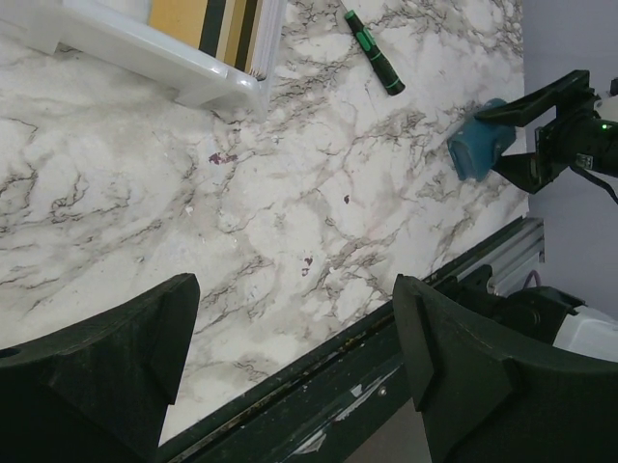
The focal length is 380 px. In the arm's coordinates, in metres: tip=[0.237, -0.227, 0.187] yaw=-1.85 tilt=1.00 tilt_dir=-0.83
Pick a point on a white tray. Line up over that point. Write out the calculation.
White tray: pixel (82, 24)
Where the gripper would land: (155, 248)
Gap right in the image ≈ -0.053 m
Gap up in the image ≈ 0.120 m
Image right, in the arm's axes = (cos(yaw), sin(yaw)) = (cos(-1.85), sin(-1.85)) = (-0.276, -0.961)
Image up, in the arm's axes = (-sin(yaw), cos(yaw)) = (0.961, -0.276)
Move = gap right × image right + gap up × image up = -0.053 × (-0.276, -0.961) + 0.120 × (0.961, -0.276) = (0.130, 0.018) m
New position = tip + move = (0.237, -0.227) + (0.130, 0.018) = (0.367, -0.209) m
Distance to move = √(0.130² + 0.018²) = 0.131 m
Lined up to begin with (within 0.02 m)? 0.131 ≥ 0.02, so no
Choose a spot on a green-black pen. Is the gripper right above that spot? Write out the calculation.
Green-black pen: pixel (380, 65)
Where the gripper would land: (155, 248)
Gap right in the image ≈ 0.230 m
Gap up in the image ≈ 0.181 m
Image right, in the arm's axes = (cos(yaw), sin(yaw)) = (cos(-1.85), sin(-1.85)) = (-0.276, -0.961)
Image up, in the arm's axes = (-sin(yaw), cos(yaw)) = (0.961, -0.276)
Move = gap right × image right + gap up × image up = 0.230 × (-0.276, -0.961) + 0.181 × (0.961, -0.276) = (0.110, -0.271) m
New position = tip + move = (0.237, -0.227) + (0.110, -0.271) = (0.347, -0.498) m
Distance to move = √(0.110² + (-0.271)²) = 0.292 m
Lined up (within 0.02 m)? 0.292 ≥ 0.02, so no
